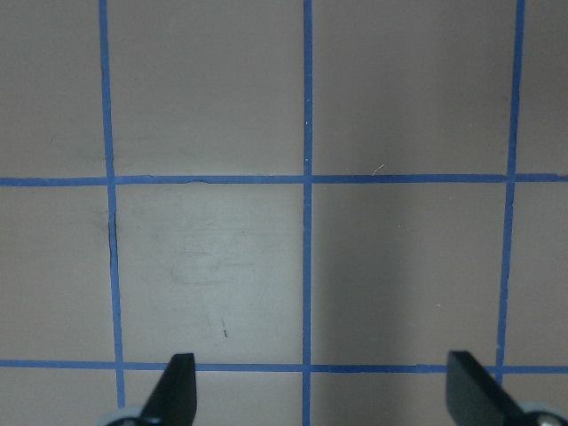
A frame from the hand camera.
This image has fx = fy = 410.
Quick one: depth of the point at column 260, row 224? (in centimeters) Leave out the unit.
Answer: 50.3
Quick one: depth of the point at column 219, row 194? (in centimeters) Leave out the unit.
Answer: 50.0
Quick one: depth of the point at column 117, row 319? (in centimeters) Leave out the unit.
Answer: 52.1
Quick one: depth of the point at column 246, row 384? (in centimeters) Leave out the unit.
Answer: 52.5
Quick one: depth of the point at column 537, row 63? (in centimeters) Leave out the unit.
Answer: 47.2
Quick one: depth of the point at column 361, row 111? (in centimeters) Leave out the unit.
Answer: 48.4
